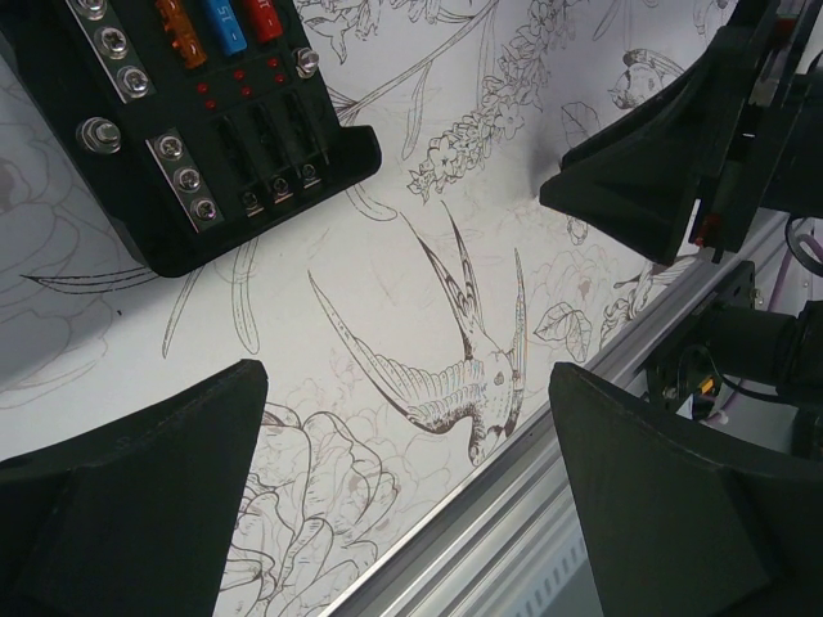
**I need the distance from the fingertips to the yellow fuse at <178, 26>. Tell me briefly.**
About 0.113 meters.

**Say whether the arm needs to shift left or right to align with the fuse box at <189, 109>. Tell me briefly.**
The answer is left.

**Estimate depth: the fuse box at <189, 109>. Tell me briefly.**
It's 0.149 meters away.

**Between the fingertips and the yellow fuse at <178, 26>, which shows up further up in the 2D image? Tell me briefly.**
In the 2D image, the yellow fuse at <178, 26> appears further up.

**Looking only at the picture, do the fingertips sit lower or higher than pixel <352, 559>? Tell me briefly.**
In the picture, the fingertips appear higher than pixel <352, 559>.

